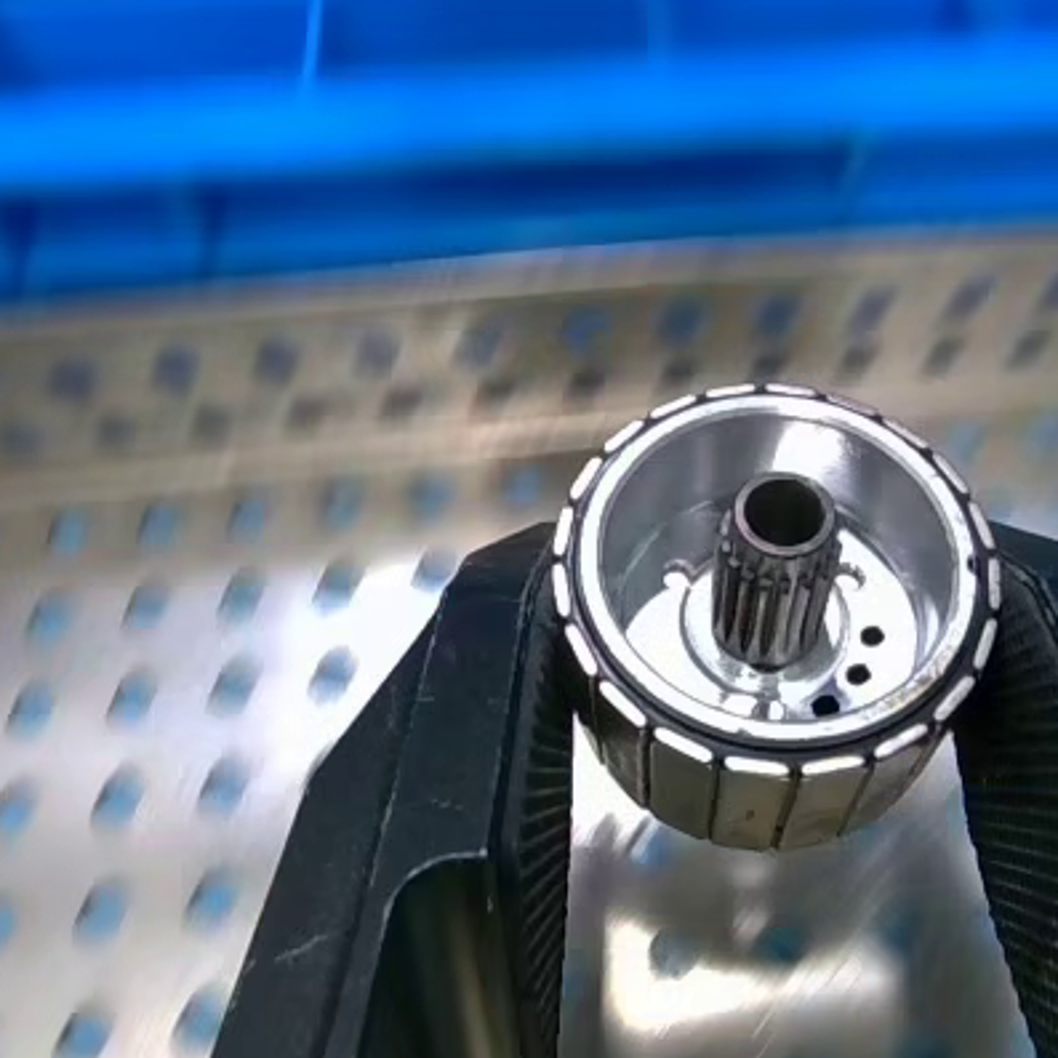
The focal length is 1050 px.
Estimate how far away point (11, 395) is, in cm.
14.5
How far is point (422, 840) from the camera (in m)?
0.059
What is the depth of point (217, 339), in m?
0.141
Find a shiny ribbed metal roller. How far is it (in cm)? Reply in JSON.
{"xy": [782, 584], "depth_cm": 7.6}
